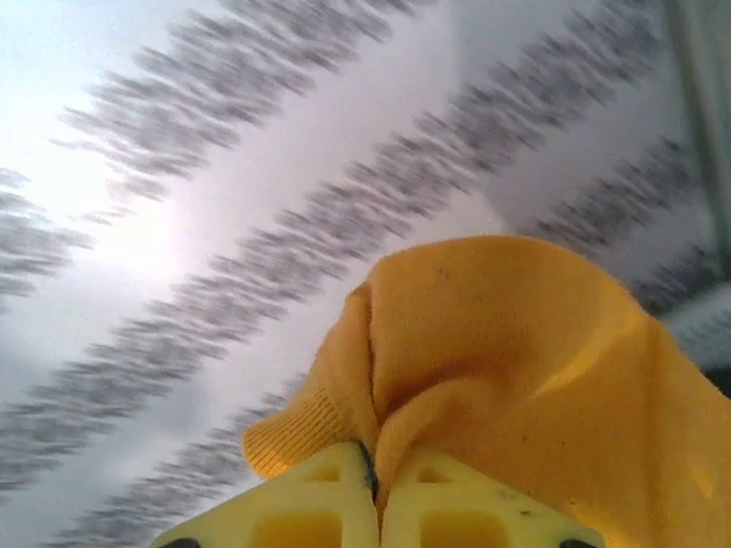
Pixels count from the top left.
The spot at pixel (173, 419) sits 48.5 cm from the camera.
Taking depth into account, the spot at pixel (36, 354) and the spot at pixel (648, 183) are 49.9 cm apart.
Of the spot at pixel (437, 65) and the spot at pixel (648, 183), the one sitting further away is the spot at pixel (648, 183).
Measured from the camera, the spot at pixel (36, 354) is 41.9 cm away.
